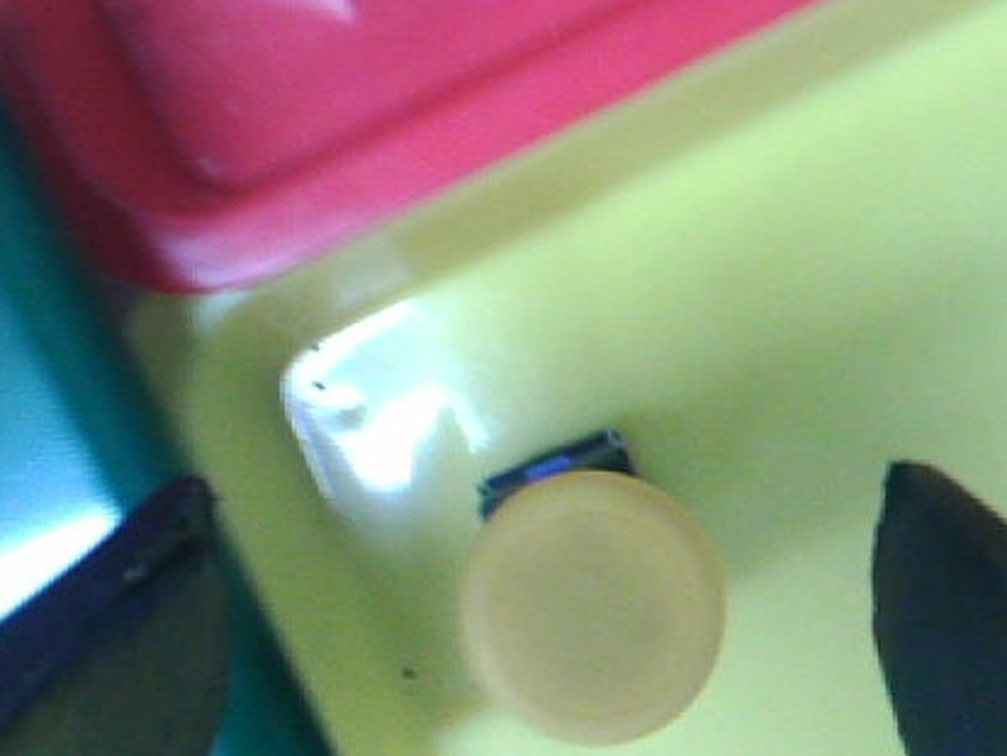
[request] Relative to the yellow button, is the yellow tray at (983, 222) on the left or the right in the image?
[reply] right
[request] When the yellow button is moved to the yellow tray at (983, 222), is the motion up or down in the image?
[reply] up
[request] Is the yellow tray at (983, 222) supposed to come closer to the camera or go farther from the camera to get to the yellow button?
[reply] closer
[request] Would the yellow button turn out too wide for fingers spreading to 2 inches?
[reply] No
